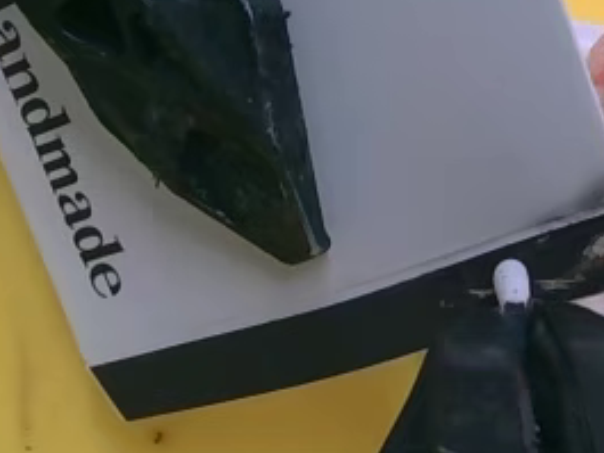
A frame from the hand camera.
From the viewpoint of this photo, the match at x=511, y=283 is ten centimetres away.
The depth of point x=162, y=217 is thirteen centimetres.
Point x=249, y=297 sits twelve centimetres from the camera.
